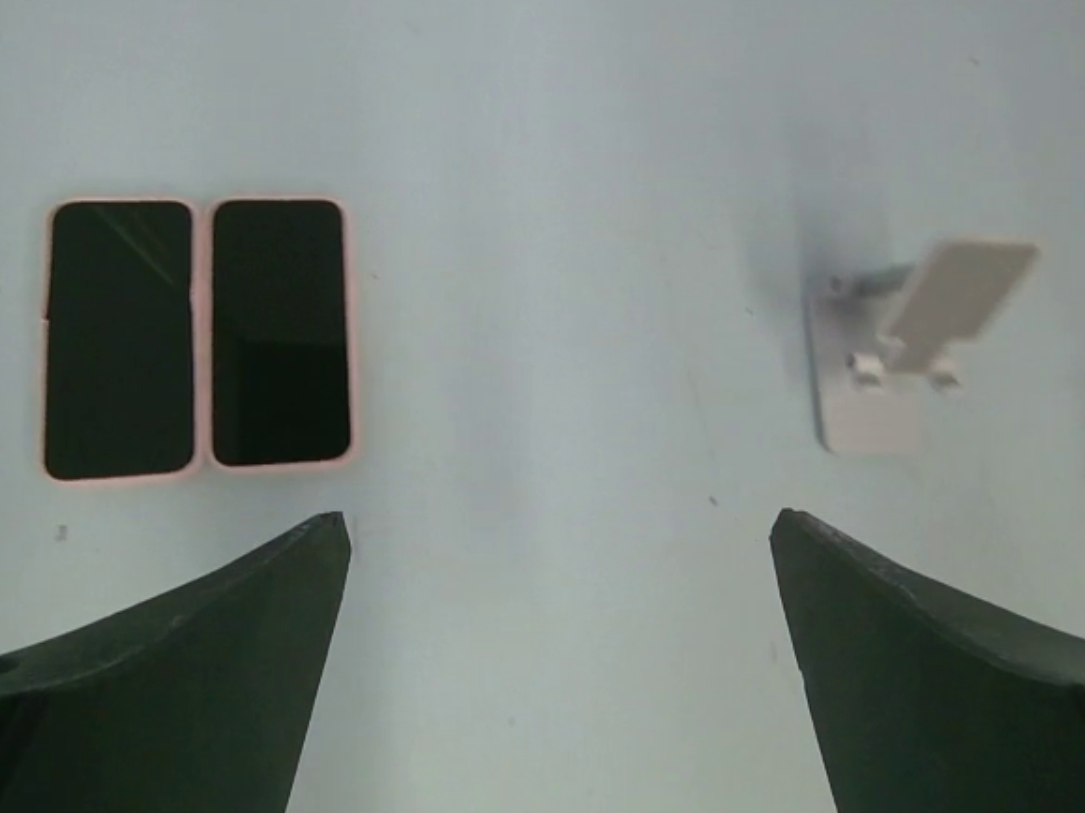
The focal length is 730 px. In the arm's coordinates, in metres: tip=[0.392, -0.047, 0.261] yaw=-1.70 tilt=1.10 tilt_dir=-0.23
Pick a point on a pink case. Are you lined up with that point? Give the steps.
Pink case: at (205, 429)
Going straight down, the gripper lands at: (474, 559)
Offset right in the image ≈ -0.136 m
Offset up in the image ≈ 0.063 m
Image right, in the arm's axes = (cos(yaw), sin(yaw)) = (cos(-1.70), sin(-1.70)) = (-0.129, -0.992)
Image up, in the arm's axes = (-sin(yaw), cos(yaw)) = (0.992, -0.129)
Move = offset right × image right + offset up × image up = -0.136 × (-0.129, -0.992) + 0.063 × (0.992, -0.129) = (0.080, 0.127) m
Goal = tip + move = (0.392, -0.047) + (0.080, 0.127) = (0.472, 0.080) m
Length of the move = √(0.080² + 0.127²) = 0.150 m
Lined up (within 0.02 m)? 0.150 ≥ 0.02, so no
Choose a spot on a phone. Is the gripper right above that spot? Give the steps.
Phone: at (283, 401)
Going straight down, the gripper lands at: (474, 559)
Offset right in the image ≈ -0.100 m
Offset up in the image ≈ 0.079 m
Image right, in the arm's axes = (cos(yaw), sin(yaw)) = (cos(-1.70), sin(-1.70)) = (-0.129, -0.992)
Image up, in the arm's axes = (-sin(yaw), cos(yaw)) = (0.992, -0.129)
Move = offset right × image right + offset up × image up = -0.100 × (-0.129, -0.992) + 0.079 × (0.992, -0.129) = (0.091, 0.089) m
Goal = tip + move = (0.392, -0.047) + (0.091, 0.089) = (0.483, 0.042) m
Length of the move = √(0.091² + 0.089²) = 0.127 m
Lined up (within 0.02 m)? 0.127 ≥ 0.02, so no
